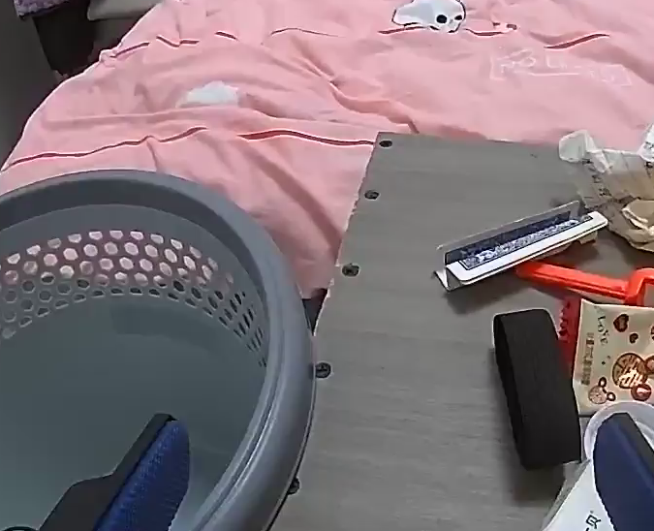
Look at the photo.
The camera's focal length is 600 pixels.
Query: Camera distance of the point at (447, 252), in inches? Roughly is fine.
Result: Roughly 11in.
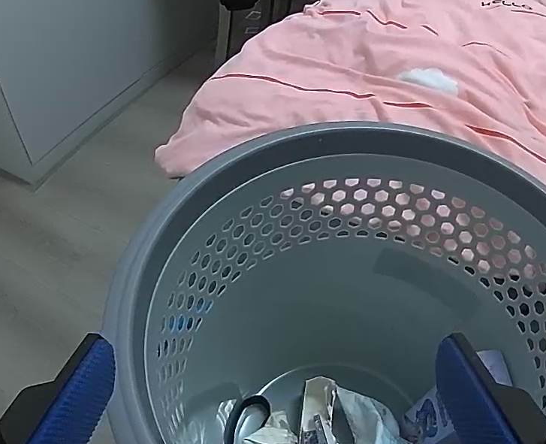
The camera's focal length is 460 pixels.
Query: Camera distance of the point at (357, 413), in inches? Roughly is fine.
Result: Roughly 14in.
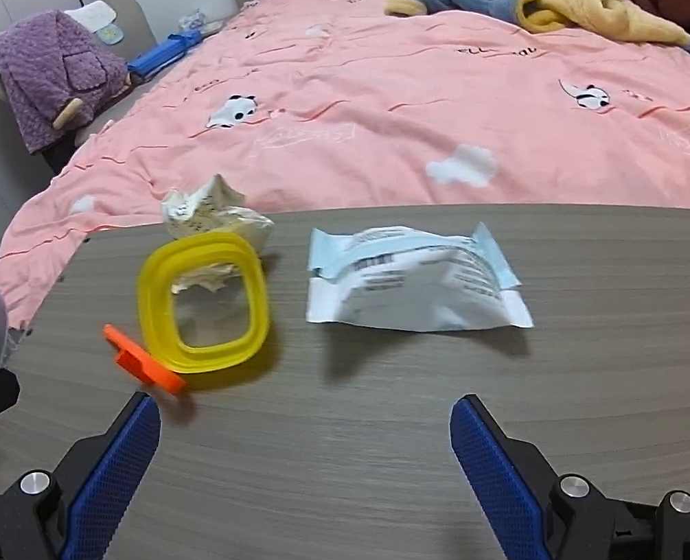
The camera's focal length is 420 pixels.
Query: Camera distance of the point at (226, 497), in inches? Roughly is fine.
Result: Roughly 7in.
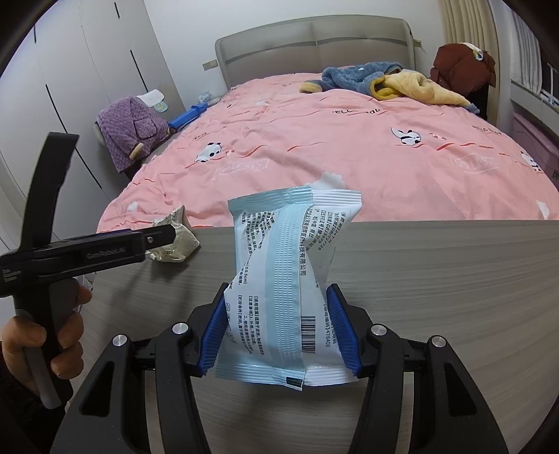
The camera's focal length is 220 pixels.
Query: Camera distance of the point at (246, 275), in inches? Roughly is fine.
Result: Roughly 4in.
